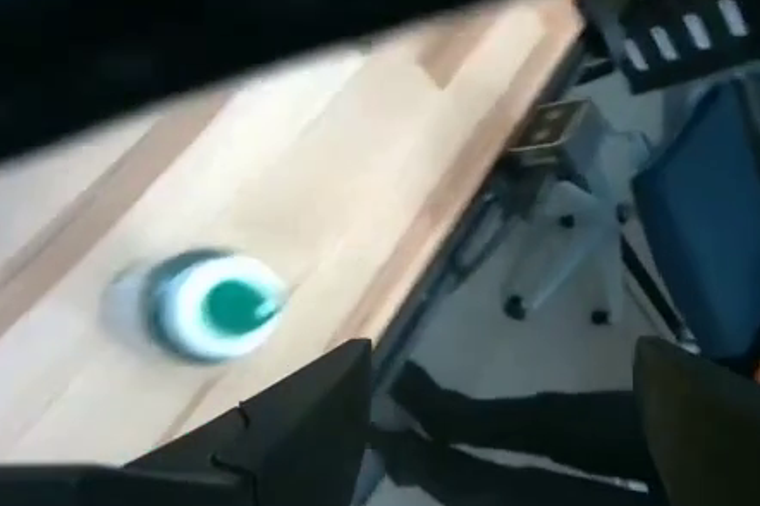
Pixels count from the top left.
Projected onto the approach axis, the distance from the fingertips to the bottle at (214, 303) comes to 0.11 m.
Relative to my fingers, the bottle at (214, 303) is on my left.
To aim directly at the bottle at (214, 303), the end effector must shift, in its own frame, down.
